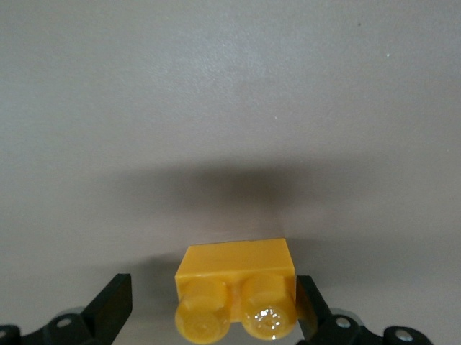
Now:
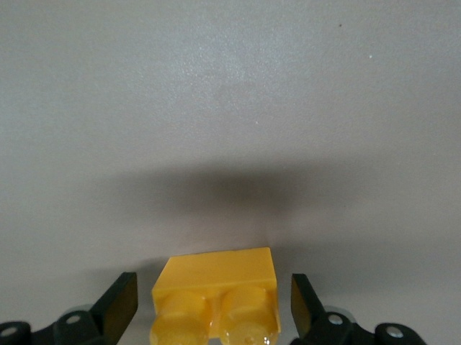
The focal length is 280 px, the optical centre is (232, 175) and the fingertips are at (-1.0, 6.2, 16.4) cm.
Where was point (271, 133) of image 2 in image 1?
[289, 128]
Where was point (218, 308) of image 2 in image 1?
[239, 293]
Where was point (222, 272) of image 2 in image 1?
[241, 260]
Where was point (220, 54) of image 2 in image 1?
[242, 51]
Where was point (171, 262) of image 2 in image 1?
[190, 250]
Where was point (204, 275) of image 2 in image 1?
[224, 263]
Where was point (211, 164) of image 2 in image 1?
[231, 158]
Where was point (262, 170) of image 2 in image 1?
[280, 164]
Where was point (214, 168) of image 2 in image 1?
[234, 161]
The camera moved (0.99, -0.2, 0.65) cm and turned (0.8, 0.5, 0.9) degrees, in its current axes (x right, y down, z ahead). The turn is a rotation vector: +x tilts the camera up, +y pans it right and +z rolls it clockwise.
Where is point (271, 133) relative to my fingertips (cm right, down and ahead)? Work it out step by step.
Same point in image 1: (289, 128)
Lens distortion: small
Without the rotation = (289, 128) rotated by (-0.8, -0.5, -0.9) degrees = (286, 131)
Shift in x = 286 - 271 = 15 px
Pixels from centre = 286 - 232 = 54 px
Depth = (focal length * move right - pixels from centre * move ahead) / shift = (280 * 0.99 - 54 * 0.65) / 15 = (277.2 - 35.1) / 15 = 242.1 / 15 = 16.1 cm
Right of the camera = (x - centre x) * depth / focal length = (271 - 232) * 16.1 / 280 = 2.2 cm
Down from the camera = (y - centre y) * depth / focal length = (133 - 175) * 16.1 / 280 = -2.4 cm
From the fingertips = (right, down, depth) - fingertips = (2.2, -2.4, 16.1) - (-1.0, 6.2, 16.4) = (3.2, -8.6, -0.3) cm
If I closed now, would that point be between the fingertips? no
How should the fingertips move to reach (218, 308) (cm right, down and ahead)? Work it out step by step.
Same point in image 1: (239, 293)
Lens distortion: small
Without the rotation = (239, 293) rotated by (-0.8, -0.5, -0.9) degrees = (238, 297)
Shift in x = 238 - 218 = 20 px
Pixels from centre = 238 - 232 = 6 px
Depth = (focal length * move right - pixels from centre * move ahead) / shift = (280 * 0.99 - 6 * 0.65) / 20 = (277.2 - 3.9) / 20 = 273.3 / 20 = 13.7 cm
Right of the camera = (x - centre x) * depth / focal length = (218 - 232) * 13.7 / 280 = -0.7 cm
Down from the camera = (y - centre y) * depth / focal length = (308 - 175) * 13.7 / 280 = 6.5 cm
From the fingertips = (right, down, depth) - fingertips = (-0.7, 6.5, 13.7) - (-1.0, 6.2, 16.4) = (0.3, 0.3, -2.7) cm
If I closed now, would that point be between the fingertips? maybe
